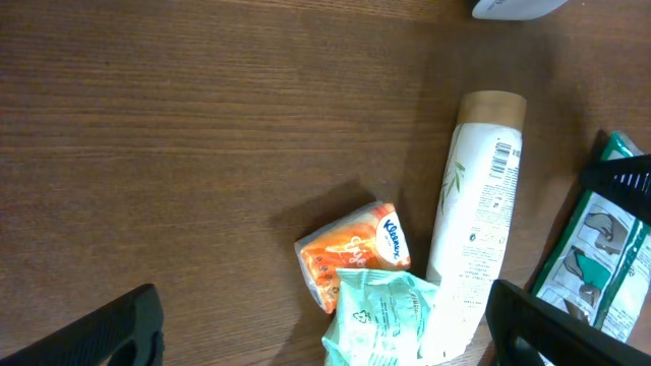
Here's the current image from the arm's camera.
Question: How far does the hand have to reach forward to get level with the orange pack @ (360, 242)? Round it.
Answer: For the fingertips to be even with the orange pack @ (360, 242), the arm must advance 11 cm.

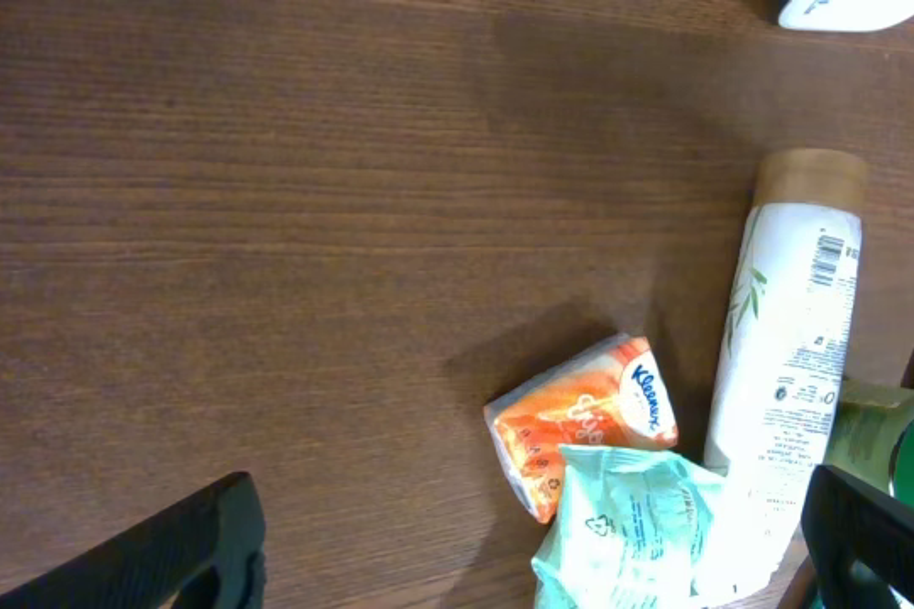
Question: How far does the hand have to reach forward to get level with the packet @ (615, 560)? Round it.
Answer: For the fingertips to be even with the packet @ (615, 560), the arm must advance 8 cm.

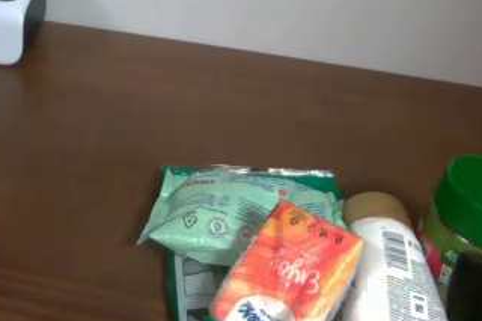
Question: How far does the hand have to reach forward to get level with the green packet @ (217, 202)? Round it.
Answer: For the fingertips to be even with the green packet @ (217, 202), the arm must advance 18 cm.

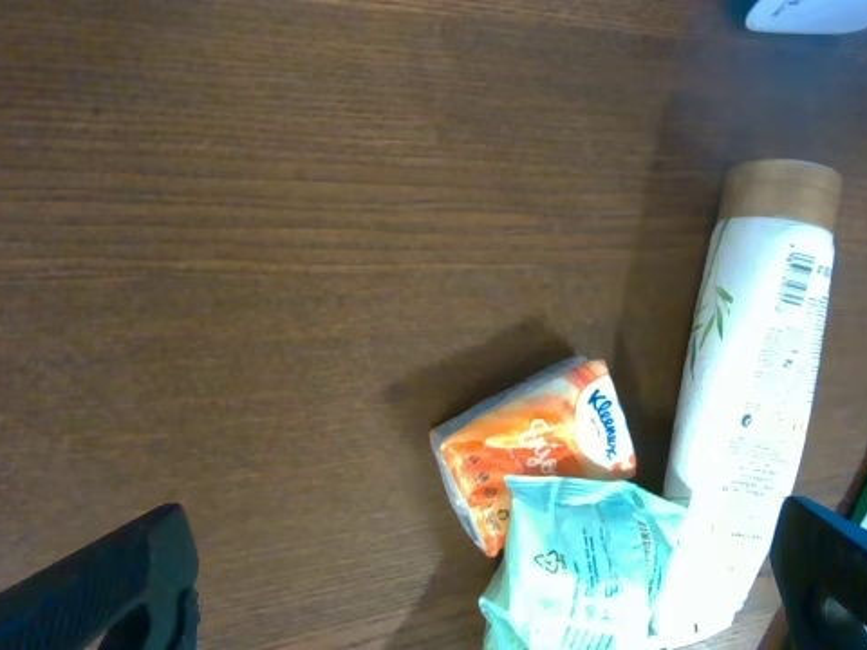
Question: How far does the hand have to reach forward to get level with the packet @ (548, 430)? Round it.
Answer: For the fingertips to be even with the packet @ (548, 430), the arm must advance 11 cm.

